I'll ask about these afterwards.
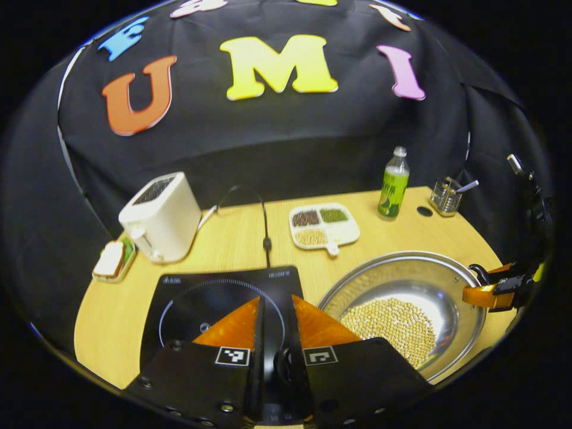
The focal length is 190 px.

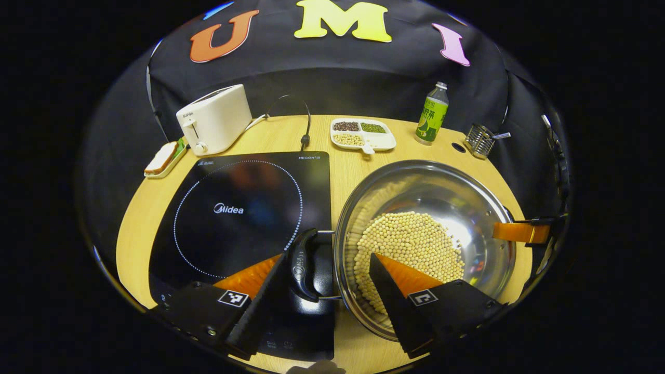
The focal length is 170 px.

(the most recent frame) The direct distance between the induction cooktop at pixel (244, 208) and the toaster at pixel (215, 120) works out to 27.9 cm.
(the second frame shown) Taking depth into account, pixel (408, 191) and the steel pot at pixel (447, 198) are 7.7 cm apart.
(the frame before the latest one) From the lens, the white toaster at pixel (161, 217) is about 33.9 cm away.
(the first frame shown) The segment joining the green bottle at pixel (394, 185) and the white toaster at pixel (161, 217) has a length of 54.2 cm.
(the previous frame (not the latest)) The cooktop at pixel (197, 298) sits 26.6 cm from the camera.
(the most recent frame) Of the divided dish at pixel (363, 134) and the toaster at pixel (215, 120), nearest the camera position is the toaster.
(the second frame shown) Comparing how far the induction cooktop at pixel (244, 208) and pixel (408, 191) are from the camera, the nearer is the induction cooktop at pixel (244, 208).
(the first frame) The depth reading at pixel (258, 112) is 50.8 cm.
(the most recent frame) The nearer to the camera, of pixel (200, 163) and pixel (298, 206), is pixel (298, 206).
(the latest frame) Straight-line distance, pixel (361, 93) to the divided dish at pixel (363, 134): 28.4 cm.
